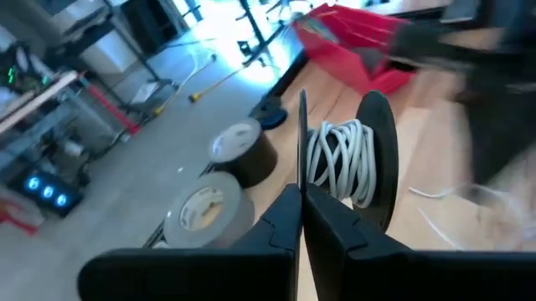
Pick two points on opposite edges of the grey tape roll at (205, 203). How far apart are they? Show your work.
True span: about 13.3 cm
Opposite edges: (168, 244), (242, 191)
Apparent span = sqrt((242 - 168)^2 + (244 - 191)^2) = 91 px
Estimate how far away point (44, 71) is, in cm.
257.2
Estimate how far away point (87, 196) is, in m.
2.455
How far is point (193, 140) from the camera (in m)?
2.356
